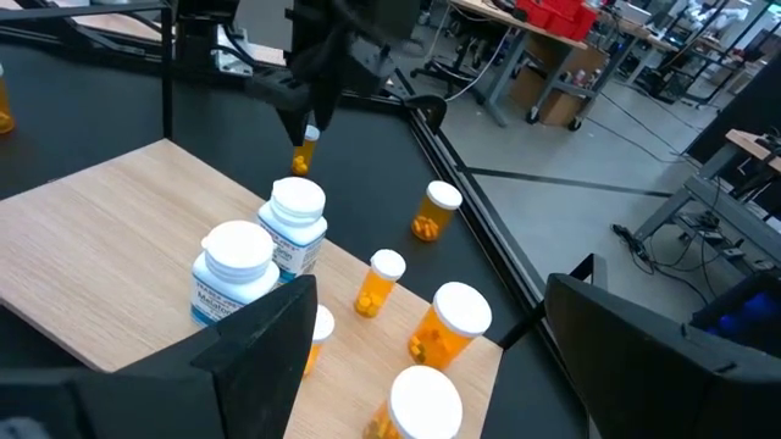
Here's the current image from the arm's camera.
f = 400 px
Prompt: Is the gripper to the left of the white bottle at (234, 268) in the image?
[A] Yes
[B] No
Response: [B]

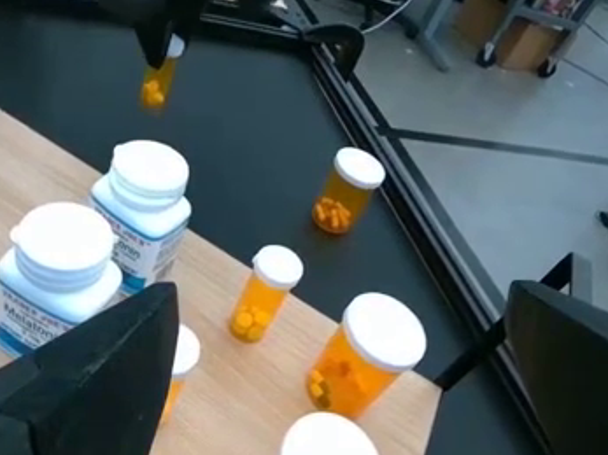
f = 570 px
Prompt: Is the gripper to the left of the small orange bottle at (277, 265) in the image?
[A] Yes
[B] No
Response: [B]

